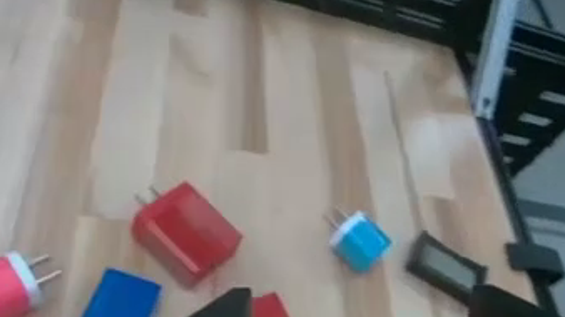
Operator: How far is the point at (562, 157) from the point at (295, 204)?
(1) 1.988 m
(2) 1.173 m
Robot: 1
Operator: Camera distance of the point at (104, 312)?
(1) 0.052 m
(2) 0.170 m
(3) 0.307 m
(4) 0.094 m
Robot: 3
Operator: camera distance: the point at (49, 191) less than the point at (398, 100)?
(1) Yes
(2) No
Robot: 1
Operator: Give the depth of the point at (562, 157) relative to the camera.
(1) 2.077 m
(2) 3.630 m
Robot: 1
